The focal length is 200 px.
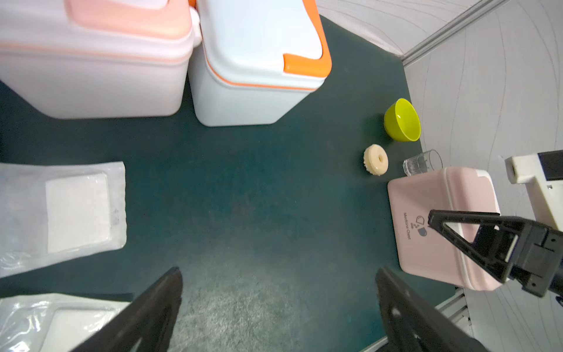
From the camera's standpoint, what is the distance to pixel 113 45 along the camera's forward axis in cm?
14.7

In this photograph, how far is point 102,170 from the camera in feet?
0.78

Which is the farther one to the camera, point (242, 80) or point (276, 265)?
point (276, 265)

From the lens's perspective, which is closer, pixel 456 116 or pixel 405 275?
pixel 405 275

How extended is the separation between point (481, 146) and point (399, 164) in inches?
9.40

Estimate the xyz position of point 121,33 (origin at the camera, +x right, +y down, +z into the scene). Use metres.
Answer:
(-0.111, -0.092, 0.139)

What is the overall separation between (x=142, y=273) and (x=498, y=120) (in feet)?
2.76

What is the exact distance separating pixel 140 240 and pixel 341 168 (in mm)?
377

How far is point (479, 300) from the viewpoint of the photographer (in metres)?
0.55

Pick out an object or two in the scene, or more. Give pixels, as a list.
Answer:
- cream ring (376, 159)
- glass (422, 162)

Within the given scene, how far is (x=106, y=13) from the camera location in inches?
5.20

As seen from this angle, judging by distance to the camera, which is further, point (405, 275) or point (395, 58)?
point (395, 58)

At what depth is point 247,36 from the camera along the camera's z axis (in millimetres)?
189

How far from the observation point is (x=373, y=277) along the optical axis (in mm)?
417

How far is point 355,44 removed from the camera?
0.57 m

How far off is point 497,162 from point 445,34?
15.48 inches

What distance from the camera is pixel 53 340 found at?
193 mm

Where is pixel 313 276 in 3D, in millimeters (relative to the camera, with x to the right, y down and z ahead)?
(63, 175, 349)
